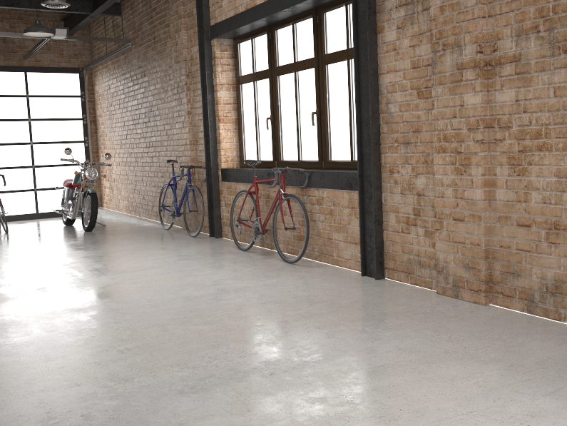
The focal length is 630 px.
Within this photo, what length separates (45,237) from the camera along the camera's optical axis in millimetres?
9522

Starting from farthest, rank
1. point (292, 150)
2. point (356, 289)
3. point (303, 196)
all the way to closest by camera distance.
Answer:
point (292, 150)
point (303, 196)
point (356, 289)

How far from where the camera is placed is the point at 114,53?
1133 centimetres

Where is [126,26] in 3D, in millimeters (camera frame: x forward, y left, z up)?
(11139, 2736, 3253)

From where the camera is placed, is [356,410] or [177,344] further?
[177,344]

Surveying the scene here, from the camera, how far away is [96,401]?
10.2 ft

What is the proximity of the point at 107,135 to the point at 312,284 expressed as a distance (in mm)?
8718

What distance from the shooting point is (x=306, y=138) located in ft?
22.5

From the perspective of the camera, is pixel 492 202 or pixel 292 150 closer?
pixel 492 202

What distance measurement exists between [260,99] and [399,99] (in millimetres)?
2920

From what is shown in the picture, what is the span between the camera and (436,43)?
179 inches

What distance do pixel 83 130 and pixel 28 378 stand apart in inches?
427

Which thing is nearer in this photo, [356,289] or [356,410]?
[356,410]

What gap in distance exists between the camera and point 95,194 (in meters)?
9.89

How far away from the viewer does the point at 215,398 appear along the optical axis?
9.98ft

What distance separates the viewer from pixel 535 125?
13.0 ft

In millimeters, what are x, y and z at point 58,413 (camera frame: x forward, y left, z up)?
(2977, 1037, -923)

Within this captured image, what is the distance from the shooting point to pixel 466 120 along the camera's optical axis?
14.3 feet

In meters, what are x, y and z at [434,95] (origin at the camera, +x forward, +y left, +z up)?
(4.62, -1.12, 0.87)

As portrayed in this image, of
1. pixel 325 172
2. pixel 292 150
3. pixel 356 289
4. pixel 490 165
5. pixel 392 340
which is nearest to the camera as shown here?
pixel 392 340

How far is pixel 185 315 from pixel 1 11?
10518 mm

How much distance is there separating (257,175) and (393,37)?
276cm

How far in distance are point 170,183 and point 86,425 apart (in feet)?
24.1
